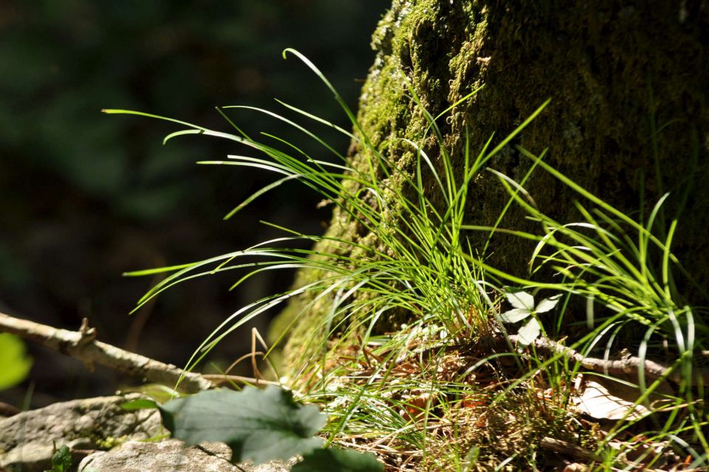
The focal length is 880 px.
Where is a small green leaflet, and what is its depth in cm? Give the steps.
Position in the image: (247, 422)
Opposite edges: (161, 413), (319, 430)
Size in pixels = √((319 − 161)² + (430 − 413)²) = 159 px
True size ≈ 7.0 cm
Distance from the camera = focal length × true size ÷ size in pixels = 880 × 7.0 ÷ 159 = 38.7 cm
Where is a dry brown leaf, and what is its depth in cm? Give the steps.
Position in the image: (609, 402)
Opposite edges: (572, 396), (650, 410)
Size in pixels = √((650 − 572)² + (410 − 396)²) = 79 px
True size ≈ 4.0 cm
Distance from the camera = focal length × true size ÷ size in pixels = 880 × 4.0 ÷ 79 = 44.6 cm
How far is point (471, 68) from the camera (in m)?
0.492
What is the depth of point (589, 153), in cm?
45.9
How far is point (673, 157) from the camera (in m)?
0.439
